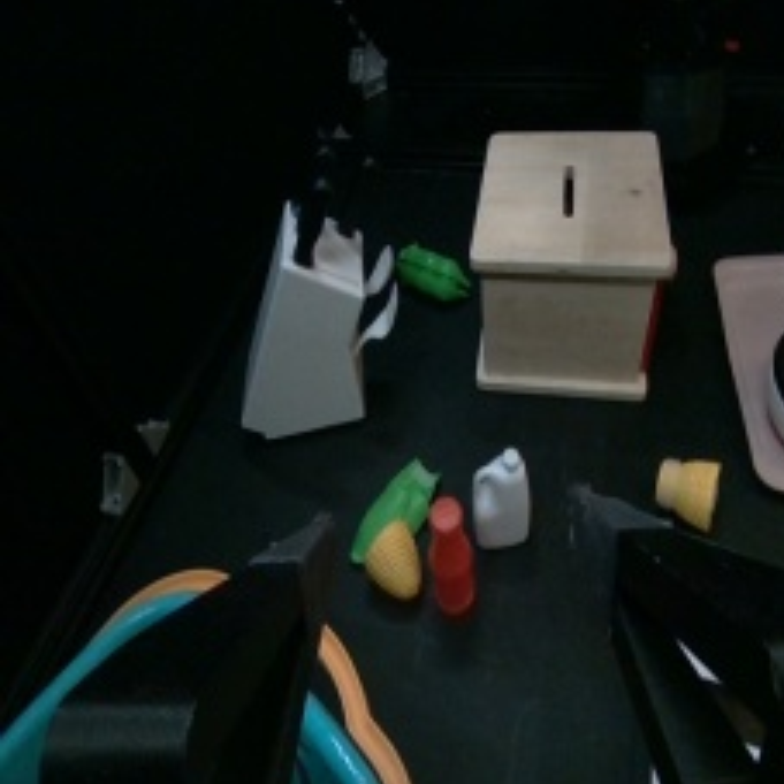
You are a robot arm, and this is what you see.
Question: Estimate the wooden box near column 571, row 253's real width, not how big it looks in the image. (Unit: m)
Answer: 0.133 metres

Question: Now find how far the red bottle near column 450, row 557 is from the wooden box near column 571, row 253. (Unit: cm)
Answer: 18.1 centimetres

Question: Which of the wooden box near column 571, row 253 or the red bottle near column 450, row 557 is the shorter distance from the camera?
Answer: the red bottle

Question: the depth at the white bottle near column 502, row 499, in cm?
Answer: 33.7 centimetres

